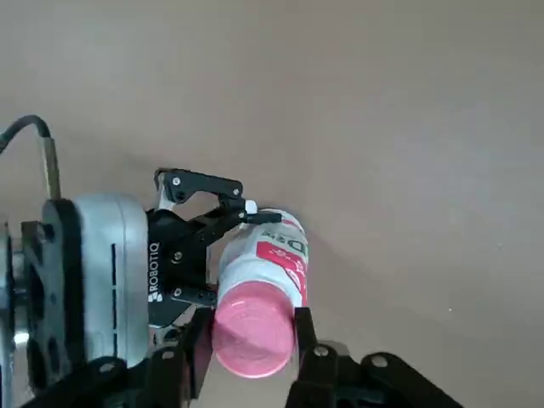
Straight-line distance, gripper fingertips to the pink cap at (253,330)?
1.0 centimetres
